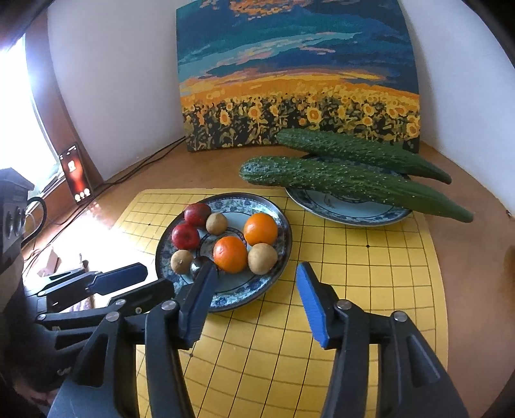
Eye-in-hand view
Dragging both straight at the camera, does the brown round fruit @ (261, 254) reach it before the sunflower painting?

yes

In top-left-origin pixel coordinates, would checking whether the y of the sunflower painting is below the y of the brown round fruit @ (261, 254) numerically return true?

yes

A rangefinder aimed at the brown round fruit @ (261, 254) accidentally measured the sunflower painting instead. Is the resulting reading for the brown round fruit @ (261, 254) too low or too high?

too high

